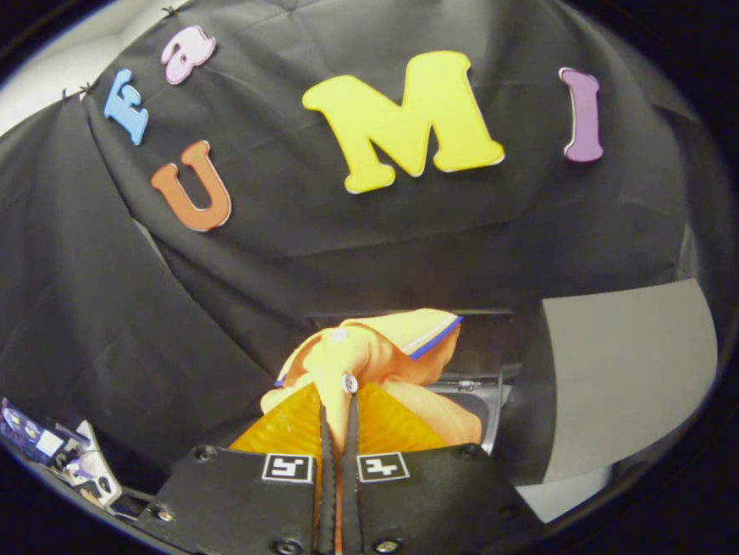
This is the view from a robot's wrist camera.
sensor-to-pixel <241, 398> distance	1019 mm.
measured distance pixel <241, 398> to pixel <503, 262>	1199 mm.
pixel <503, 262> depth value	673 mm.
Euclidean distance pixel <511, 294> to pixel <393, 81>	704 mm.
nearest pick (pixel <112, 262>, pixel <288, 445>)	Pixel <288, 445>.
